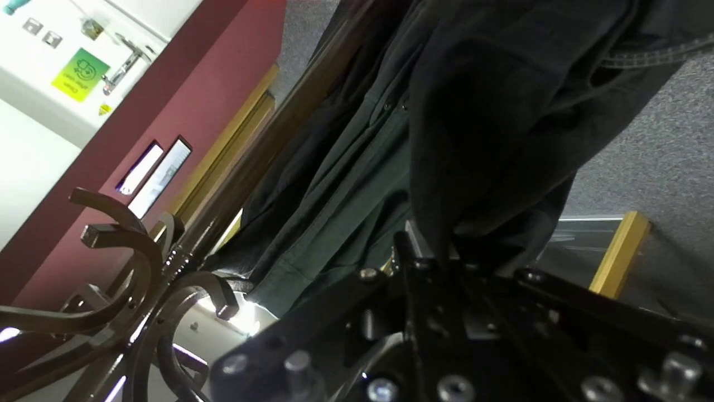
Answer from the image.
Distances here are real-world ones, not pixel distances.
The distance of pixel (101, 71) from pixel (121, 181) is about 0.86m.
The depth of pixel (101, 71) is 2.36m.
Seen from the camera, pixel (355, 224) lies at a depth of 0.50m.
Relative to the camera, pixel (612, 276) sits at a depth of 2.40m.
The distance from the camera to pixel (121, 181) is 2.00m.
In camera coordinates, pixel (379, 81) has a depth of 0.49m.
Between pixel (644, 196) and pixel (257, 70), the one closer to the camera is pixel (644, 196).
